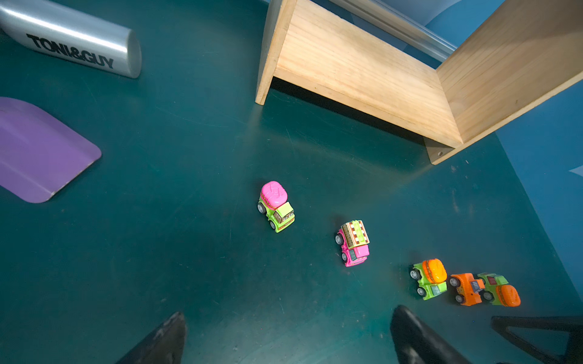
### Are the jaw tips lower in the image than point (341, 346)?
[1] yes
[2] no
2

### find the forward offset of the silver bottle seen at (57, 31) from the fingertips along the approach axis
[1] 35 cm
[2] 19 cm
2

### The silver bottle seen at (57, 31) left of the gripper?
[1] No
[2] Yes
2

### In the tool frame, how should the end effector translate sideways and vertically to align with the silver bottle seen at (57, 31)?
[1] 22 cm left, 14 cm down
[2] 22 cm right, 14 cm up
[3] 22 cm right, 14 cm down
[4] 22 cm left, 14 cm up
4

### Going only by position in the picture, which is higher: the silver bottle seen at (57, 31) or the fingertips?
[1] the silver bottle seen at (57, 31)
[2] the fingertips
1

